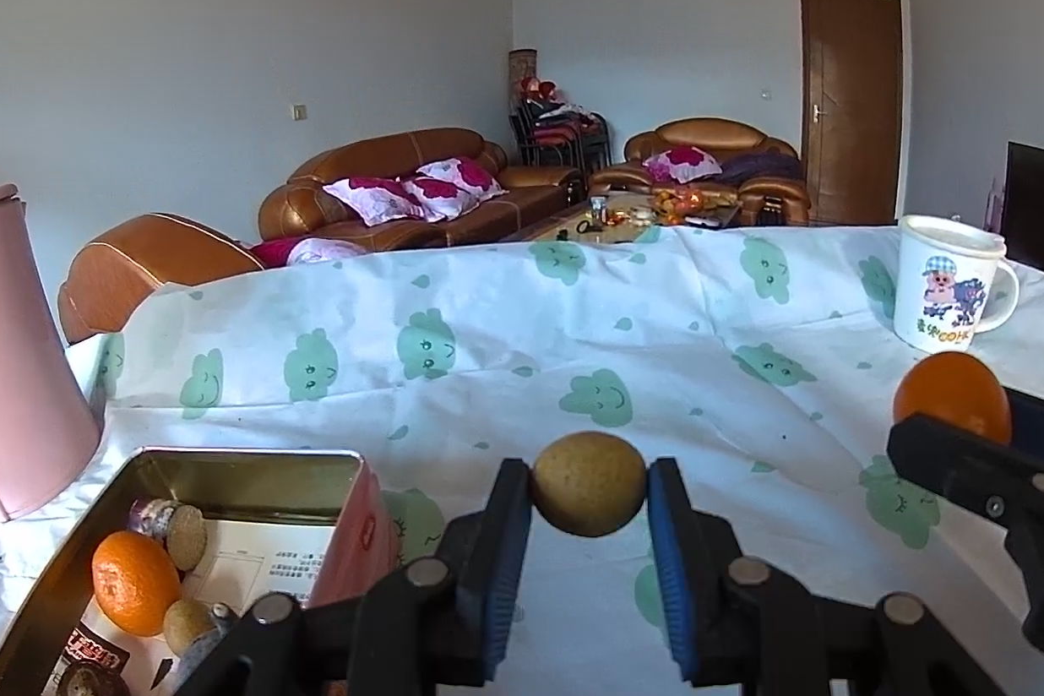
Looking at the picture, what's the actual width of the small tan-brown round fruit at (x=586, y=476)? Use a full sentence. Width-wise, the small tan-brown round fruit at (x=586, y=476) comes in at 2.5 cm.
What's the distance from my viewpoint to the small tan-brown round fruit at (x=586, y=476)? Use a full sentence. The small tan-brown round fruit at (x=586, y=476) sits 11.0 cm from the camera.
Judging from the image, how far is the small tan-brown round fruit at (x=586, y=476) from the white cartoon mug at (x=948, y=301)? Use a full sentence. The vector from the small tan-brown round fruit at (x=586, y=476) to the white cartoon mug at (x=948, y=301) has a length of 35.9 cm.
